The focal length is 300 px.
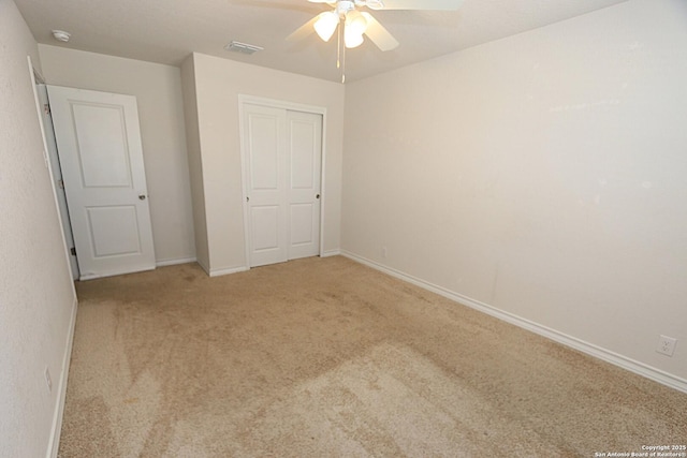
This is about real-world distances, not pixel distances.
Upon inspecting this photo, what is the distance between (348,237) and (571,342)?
2.81m

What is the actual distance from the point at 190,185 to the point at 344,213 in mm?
2084

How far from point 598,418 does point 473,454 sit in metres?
0.84

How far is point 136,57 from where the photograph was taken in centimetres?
320

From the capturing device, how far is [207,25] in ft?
7.78

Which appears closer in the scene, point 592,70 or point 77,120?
point 592,70

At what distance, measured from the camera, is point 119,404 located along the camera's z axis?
1.69 metres

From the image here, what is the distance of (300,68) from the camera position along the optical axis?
11.3 ft

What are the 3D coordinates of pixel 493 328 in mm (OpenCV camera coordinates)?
(1302, 868, 2617)

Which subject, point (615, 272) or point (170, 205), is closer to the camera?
point (615, 272)

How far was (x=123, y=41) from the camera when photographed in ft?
9.00

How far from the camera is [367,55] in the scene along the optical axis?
295 cm

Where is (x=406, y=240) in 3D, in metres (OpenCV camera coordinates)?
(0.74, 0.14, 3.56)

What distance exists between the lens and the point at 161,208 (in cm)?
374

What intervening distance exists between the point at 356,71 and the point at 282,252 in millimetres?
2478

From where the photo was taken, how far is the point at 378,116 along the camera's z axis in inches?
145

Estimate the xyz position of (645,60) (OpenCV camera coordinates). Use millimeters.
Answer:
(1888, -1053, 1880)

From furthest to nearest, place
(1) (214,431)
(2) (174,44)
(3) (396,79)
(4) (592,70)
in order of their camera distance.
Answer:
(3) (396,79) > (2) (174,44) > (4) (592,70) > (1) (214,431)

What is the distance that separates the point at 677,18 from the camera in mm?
1759

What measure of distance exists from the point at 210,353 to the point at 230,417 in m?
0.64

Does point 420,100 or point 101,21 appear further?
point 420,100

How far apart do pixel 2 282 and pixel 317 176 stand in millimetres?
3373

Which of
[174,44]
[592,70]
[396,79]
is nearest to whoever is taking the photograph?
[592,70]
